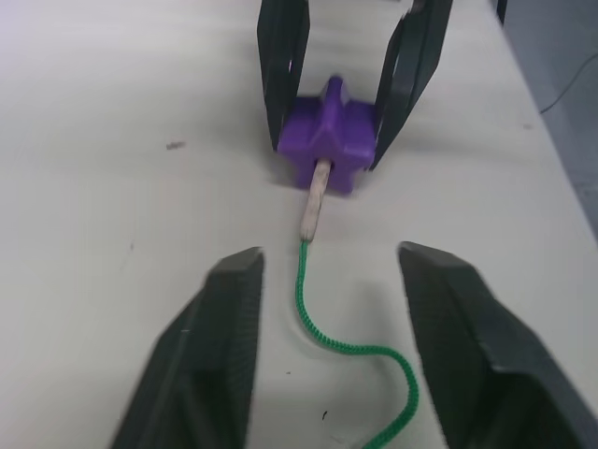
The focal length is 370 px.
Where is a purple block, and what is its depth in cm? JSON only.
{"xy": [331, 126], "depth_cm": 11.8}
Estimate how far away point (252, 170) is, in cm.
14.1
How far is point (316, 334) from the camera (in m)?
0.106
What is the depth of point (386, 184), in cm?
14.2
